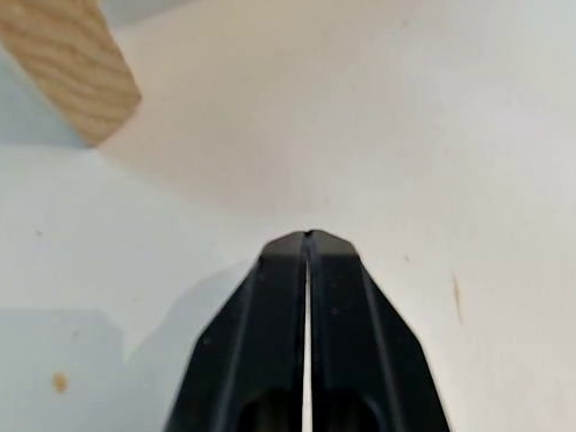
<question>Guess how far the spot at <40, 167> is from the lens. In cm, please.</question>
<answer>11.8</answer>
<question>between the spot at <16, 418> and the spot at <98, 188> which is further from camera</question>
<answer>spot at <98, 188></answer>
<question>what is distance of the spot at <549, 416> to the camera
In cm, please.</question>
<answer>10.9</answer>
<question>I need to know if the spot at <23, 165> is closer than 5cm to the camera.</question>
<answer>no</answer>
